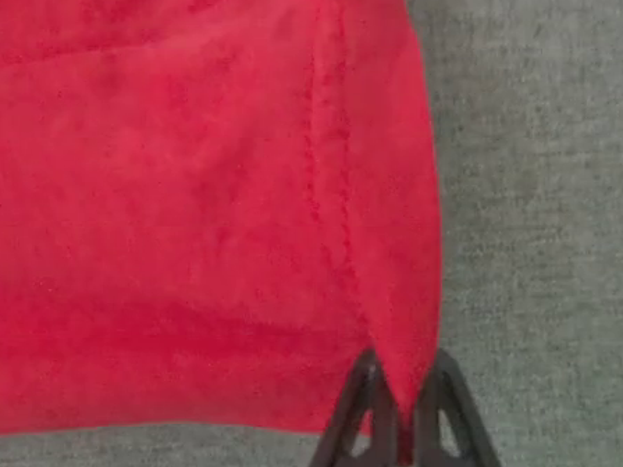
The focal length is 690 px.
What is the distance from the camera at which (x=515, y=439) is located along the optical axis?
123 mm

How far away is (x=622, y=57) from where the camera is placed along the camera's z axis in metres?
0.12

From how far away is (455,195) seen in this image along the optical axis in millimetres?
123

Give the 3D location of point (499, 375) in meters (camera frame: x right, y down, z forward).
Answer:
(0.035, 0.027, 0.123)

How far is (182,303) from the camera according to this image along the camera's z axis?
4.99 inches

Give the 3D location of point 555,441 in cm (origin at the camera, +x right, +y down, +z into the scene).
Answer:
(4.5, 3.9, 12.1)

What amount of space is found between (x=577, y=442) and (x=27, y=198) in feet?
0.36

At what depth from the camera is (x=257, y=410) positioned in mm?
129

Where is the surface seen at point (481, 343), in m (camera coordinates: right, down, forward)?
(0.031, 0.020, 0.123)

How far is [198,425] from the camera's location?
135mm

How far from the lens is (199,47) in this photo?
0.410ft

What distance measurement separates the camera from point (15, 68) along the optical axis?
0.13 meters

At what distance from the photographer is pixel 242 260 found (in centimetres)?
12.2
